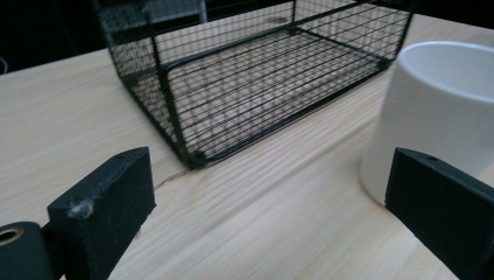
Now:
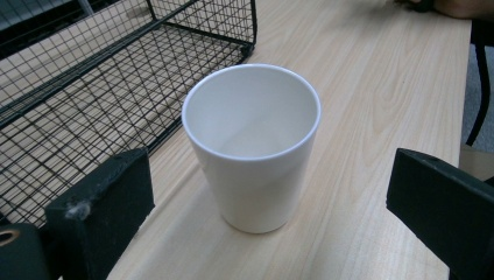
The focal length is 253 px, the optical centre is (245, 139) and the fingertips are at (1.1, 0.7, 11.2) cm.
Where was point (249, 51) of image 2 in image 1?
[386, 66]
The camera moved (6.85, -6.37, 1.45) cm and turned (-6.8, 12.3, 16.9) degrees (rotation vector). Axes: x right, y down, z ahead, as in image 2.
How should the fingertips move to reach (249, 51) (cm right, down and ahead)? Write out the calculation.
Match in image 1: (386, 66)
Lens distortion: small
Corrected for the turn = (386, 66) rotated by (6.8, -12.3, -16.9) degrees = (297, 10)
Shift in x = 297 - 249 = 48 px
Pixels from centre = 297 - 245 = 52 px
Depth = (focal length * move right - pixels from centre * move ahead) / shift = (253 * 6.85 - 52 * 1.45) / 48 = (1733.05 - 75.4) / 48 = 1657.65 / 48 = 34.5 cm
Right of the camera = (x - centre x) * depth / focal length = (249 - 245) * 34.5 / 253 = 0.5 cm
Down from the camera = (y - centre y) * depth / focal length = (51 - 139) * 34.5 / 253 = -12.0 cm
Offset = (right, down, depth) - fingertips = (0.5, -12.0, 34.5) - (1.1, 0.7, 11.2) = (-0.6, -12.7, 23.3) cm
Would the fingertips close on that exact spot? no
